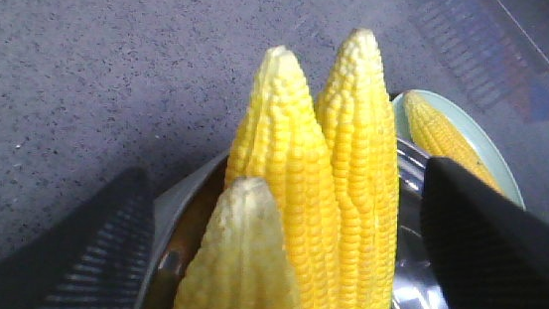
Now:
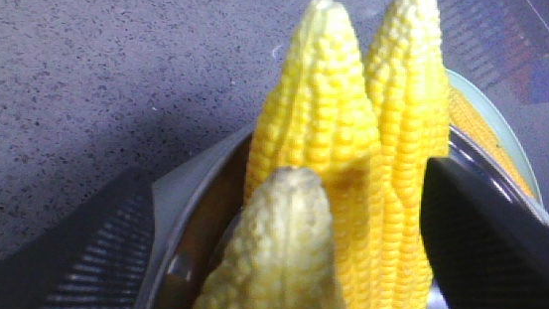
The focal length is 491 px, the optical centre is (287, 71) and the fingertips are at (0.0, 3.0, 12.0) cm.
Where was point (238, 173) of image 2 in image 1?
[220, 187]
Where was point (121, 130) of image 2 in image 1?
[128, 156]
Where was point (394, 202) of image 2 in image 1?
[351, 208]
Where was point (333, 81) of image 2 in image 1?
[285, 111]
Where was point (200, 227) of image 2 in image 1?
[188, 230]
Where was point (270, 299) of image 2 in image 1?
[231, 273]
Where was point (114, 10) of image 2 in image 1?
[121, 50]
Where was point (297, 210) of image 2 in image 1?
[250, 207]
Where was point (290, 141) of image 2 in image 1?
[254, 159]
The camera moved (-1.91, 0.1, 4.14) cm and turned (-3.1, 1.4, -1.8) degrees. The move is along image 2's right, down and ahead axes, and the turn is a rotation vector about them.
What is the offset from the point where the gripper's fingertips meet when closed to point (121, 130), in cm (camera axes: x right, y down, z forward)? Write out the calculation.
In image 1: (128, 156)
Lens distortion: small
Corrected for the turn = (128, 156) rotated by (3.1, -1.4, 1.8) degrees = (114, 124)
Parallax in x = 114 − 121 = -7 px, too small to triangulate
Depth by eye ≈ 29.0 cm
Right of the camera = (x − centre x) × depth ÷ focal length = (121 − 287) × 29.0 ÷ 491 = -9.8 cm
Down from the camera = (y − centre y) × depth ÷ focal length = (130 − 71) × 29.0 ÷ 491 = 3.5 cm
From the fingertips = (right, down, depth) − fingertips = (-9.8, 3.5, 29.0) − (0.0, 3.0, 12.0) = (-9.8, 0.5, 17.0) cm
If I closed now, would that point be between the fingertips? no
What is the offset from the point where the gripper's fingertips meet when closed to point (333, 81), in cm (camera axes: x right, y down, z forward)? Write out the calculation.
In image 1: (285, 111)
Lens distortion: small
Corrected for the turn = (285, 111) rotated by (3.1, -1.4, 1.8) degrees = (272, 84)
Parallax in x = 272 − 333 = -61 px
Pixels from centre = 272 − 287 = -15 px
Depth = (focal length × move right − pixels from centre × move ahead) ÷ parallax = (491 × (-1.91) − (-15) × 4.14) ÷ (-61) = (-937.81 − (-62.1)) ÷ (-61) = -875.71 ÷ (-61) = 14.4 cm
Right of the camera = (x − centre x) × depth ÷ focal length = (333 − 287) × 14.4 ÷ 491 = 1.3 cm
Down from the camera = (y − centre y) × depth ÷ focal length = (81 − 71) × 14.4 ÷ 491 = 0.3 cm
From the fingertips = (right, down, depth) − fingertips = (1.3, 0.3, 14.4) − (0.0, 3.0, 12.0) = (1.3, -2.7, 2.4) cm
If I closed now, would that point be between the fingertips? no
